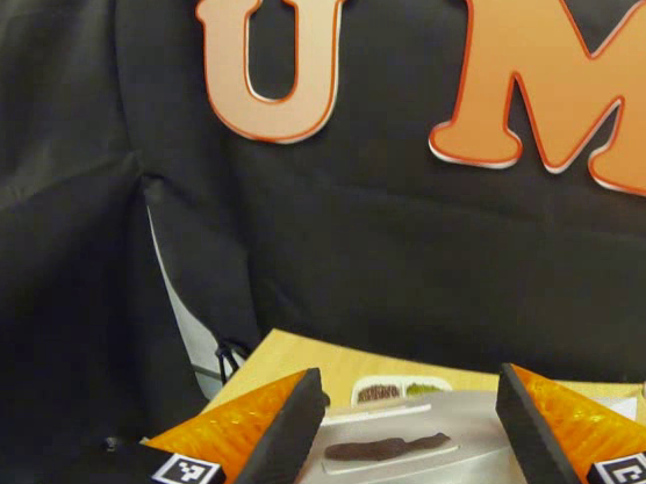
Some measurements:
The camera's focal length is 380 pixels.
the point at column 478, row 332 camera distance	21.2 in
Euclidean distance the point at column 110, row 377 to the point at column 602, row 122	44.0 in
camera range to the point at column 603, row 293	16.2 in
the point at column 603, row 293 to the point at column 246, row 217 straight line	25.5 in
